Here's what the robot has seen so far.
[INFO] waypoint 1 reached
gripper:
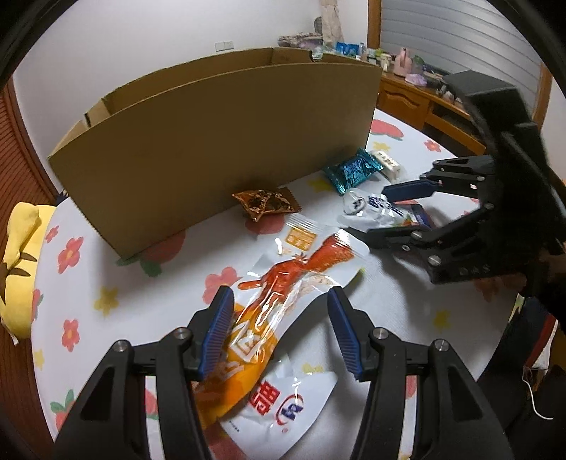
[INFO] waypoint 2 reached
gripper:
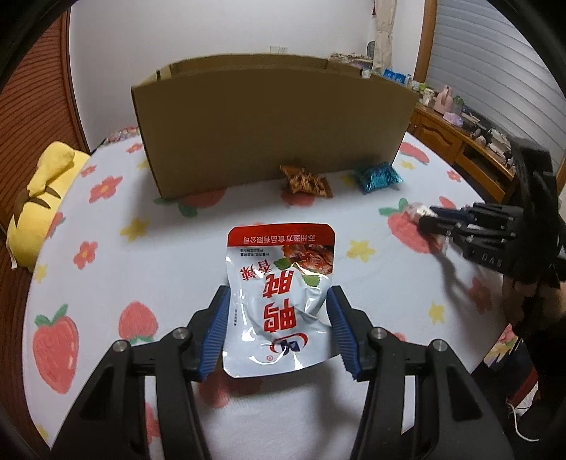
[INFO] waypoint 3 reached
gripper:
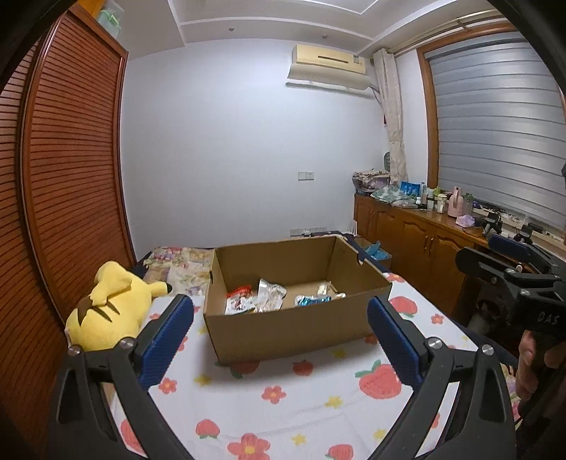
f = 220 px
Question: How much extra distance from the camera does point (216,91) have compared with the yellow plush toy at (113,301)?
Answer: Roughly 47.1 inches

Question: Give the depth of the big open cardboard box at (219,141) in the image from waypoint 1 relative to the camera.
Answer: Roughly 5.6 inches

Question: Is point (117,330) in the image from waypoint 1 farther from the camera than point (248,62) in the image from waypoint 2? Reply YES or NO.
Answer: NO

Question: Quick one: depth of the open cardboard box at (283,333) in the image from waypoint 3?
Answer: Roughly 12.1 inches

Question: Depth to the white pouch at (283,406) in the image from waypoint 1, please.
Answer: Roughly 3.3 inches

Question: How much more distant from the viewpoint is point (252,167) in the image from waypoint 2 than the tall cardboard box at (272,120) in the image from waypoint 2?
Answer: Roughly 1.3 inches

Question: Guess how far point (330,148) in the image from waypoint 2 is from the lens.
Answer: Roughly 8.7 inches

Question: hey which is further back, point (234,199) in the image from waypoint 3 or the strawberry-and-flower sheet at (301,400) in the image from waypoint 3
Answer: Point (234,199) in the image from waypoint 3

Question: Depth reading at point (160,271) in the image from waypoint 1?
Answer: Roughly 6.3 inches

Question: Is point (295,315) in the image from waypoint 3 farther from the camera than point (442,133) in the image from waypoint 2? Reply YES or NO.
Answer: NO

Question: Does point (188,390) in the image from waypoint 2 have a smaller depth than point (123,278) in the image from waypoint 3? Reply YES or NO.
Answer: YES

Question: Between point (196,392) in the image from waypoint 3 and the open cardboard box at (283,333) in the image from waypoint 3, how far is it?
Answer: Roughly 6.9 inches

